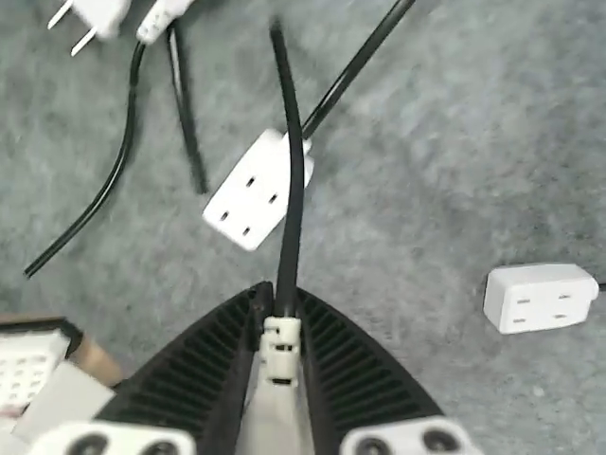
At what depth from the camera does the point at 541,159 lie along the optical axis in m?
0.209

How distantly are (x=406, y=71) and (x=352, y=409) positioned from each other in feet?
0.502

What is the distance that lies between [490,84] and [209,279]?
0.545ft

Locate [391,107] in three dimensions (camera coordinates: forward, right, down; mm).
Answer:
(195, 36, -55)

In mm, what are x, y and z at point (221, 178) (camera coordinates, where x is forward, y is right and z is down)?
(205, -44, -24)

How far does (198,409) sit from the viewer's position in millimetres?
80

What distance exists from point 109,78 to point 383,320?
183 millimetres

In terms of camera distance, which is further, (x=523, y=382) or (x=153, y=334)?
(x=523, y=382)

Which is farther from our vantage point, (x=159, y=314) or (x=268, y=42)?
(x=159, y=314)

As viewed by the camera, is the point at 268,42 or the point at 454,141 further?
the point at 454,141

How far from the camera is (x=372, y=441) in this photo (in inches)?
2.92

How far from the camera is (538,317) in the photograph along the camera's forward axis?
220 millimetres

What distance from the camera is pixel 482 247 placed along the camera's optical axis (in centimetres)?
22.6

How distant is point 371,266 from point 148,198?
11.8 centimetres

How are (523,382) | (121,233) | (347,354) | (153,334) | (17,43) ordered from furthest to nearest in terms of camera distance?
1. (523,382)
2. (153,334)
3. (121,233)
4. (17,43)
5. (347,354)

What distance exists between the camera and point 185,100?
0.189 meters

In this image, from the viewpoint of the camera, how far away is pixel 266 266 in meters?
0.225

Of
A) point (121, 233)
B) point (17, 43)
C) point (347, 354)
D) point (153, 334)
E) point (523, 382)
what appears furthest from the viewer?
point (523, 382)

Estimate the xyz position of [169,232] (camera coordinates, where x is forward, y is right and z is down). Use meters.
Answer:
(0.216, -0.072, 0.002)

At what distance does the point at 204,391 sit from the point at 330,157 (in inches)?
5.47

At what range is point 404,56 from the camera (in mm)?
187

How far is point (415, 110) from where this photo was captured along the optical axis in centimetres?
19.6

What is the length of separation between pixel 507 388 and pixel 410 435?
227mm
